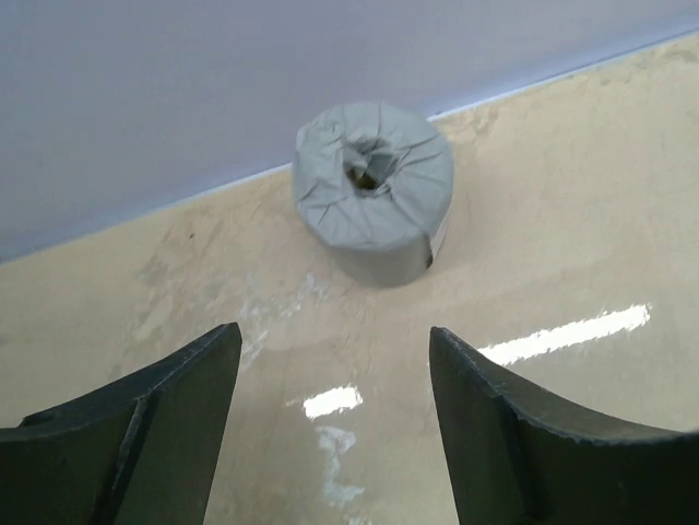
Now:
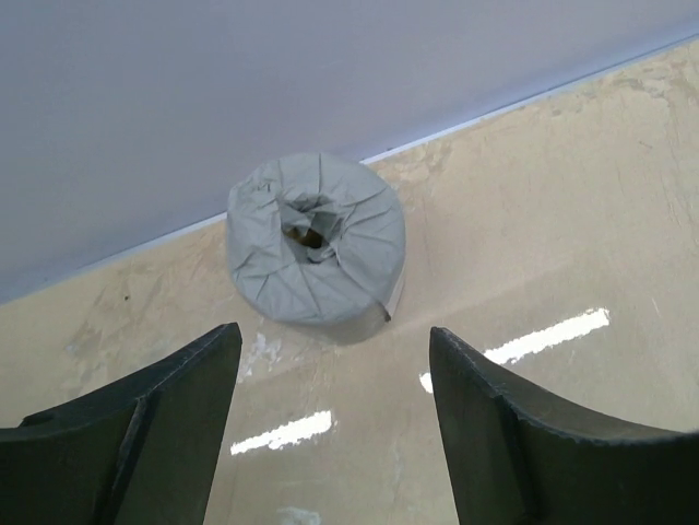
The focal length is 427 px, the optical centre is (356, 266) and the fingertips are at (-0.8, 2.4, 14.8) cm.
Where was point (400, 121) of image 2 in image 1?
[451, 85]
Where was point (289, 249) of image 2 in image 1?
[349, 184]
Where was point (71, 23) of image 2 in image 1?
out of view
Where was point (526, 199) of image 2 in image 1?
[568, 164]
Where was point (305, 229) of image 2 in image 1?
[361, 171]
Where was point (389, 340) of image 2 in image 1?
[427, 288]
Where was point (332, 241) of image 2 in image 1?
[387, 178]
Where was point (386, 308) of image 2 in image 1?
[430, 244]
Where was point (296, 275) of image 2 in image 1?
[354, 206]
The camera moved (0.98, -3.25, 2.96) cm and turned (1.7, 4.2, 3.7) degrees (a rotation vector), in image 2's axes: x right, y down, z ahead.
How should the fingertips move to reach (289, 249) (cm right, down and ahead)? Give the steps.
Match in image 1: (349, 184)
Lens distortion: small
With the camera's turn undone = (349, 184) rotated by (-1.7, -4.2, -3.7) degrees = (313, 198)
Parallax in y = 198 - 249 = -51 px
Pixels from centre = 198 - 266 = -68 px
Depth = (focal length · move down - pixels from centre · move ahead) / parallax = (427 · (-3.25) - (-68) · 2.96) / (-51) = (-1387.75 - (-201.28)) / (-51) = -1186.47 / (-51) = 23.3 cm
Right of the camera = (x - centre x) · depth / focal length = (289 - 356) · 23.3 / 427 = -3.7 cm
Down from the camera = (y - centre y) · depth / focal length = (249 - 266) · 23.3 / 427 = -0.9 cm
From the fingertips = (right, down, depth) - fingertips = (-3.7, -0.9, 23.3) - (-0.8, 2.4, 14.8) = (-2.9, -3.3, 8.5) cm
Between the fingers? no
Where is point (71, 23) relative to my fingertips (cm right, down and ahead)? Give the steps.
Match in image 1: out of view, so can't triangulate
Estimated depth ≈ 20.0 cm
Right of the camera ≈ -13.5 cm
Down from the camera ≈ -11.5 cm
From the fingertips = (right, down, depth) - fingertips = (-13.5, -11.5, 20.0) - (-0.8, 2.4, 14.8) = (-12.7, -13.9, 5.2) cm
Between the fingers? no
